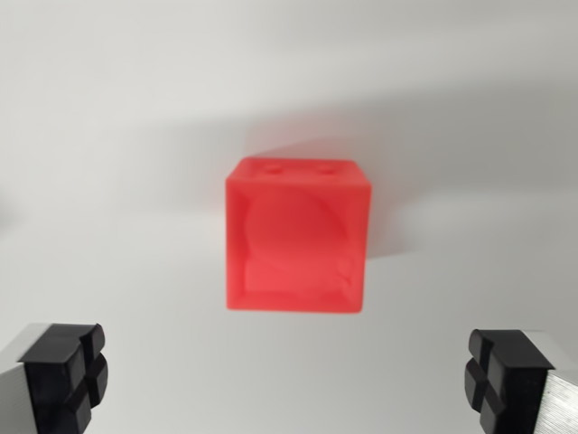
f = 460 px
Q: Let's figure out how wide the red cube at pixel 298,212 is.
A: It's about 5.2 centimeters across.
